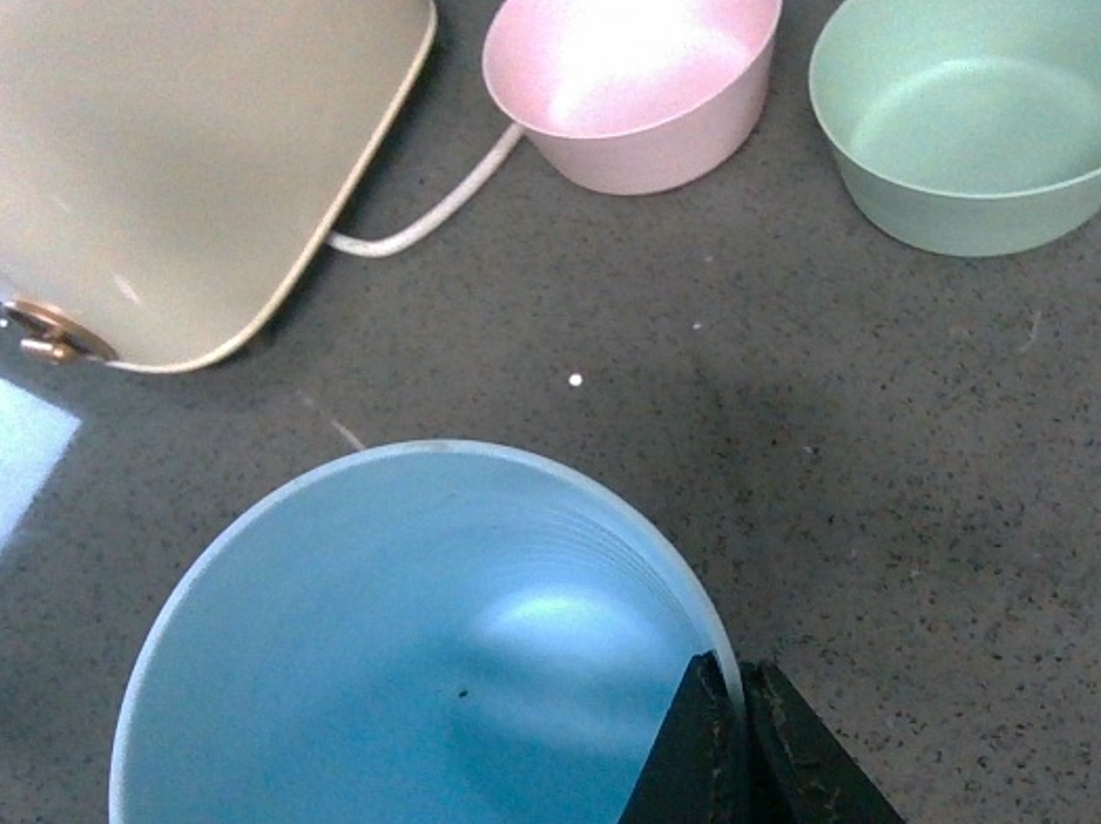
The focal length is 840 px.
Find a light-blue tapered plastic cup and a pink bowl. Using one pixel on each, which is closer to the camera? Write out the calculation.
Light-blue tapered plastic cup: pixel (397, 699), depth ≈ 15.1 cm
Pink bowl: pixel (630, 76), depth ≈ 35.2 cm
Depths: 15.1 < 35.2
Closer: light-blue tapered plastic cup
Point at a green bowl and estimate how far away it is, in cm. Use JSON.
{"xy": [990, 107], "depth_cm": 30.2}
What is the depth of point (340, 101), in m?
0.339
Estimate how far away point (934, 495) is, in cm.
25.8
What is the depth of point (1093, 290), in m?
0.270
